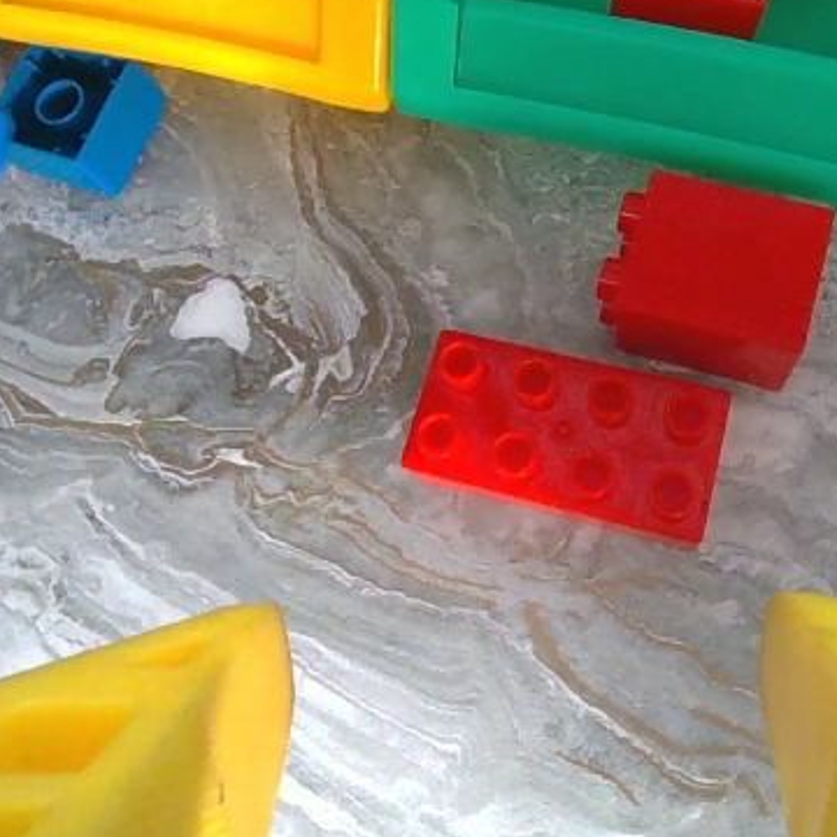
1. Assuming x increases rightward, does the taller red lego located at (719, 277) have a smaller x-coordinate than the image's centre pixel?
No
2. Relative to the taller red lego located at (719, 277), is the camera's pointing error a rightward one?
No
